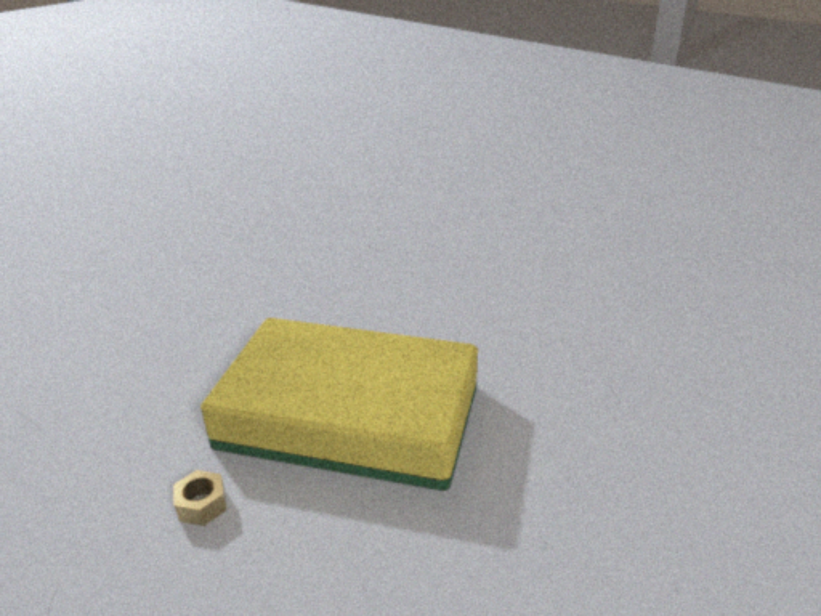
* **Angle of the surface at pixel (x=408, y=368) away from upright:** 90°
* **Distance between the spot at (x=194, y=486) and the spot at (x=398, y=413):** 4 inches
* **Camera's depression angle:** 33°
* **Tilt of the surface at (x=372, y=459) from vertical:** 4°
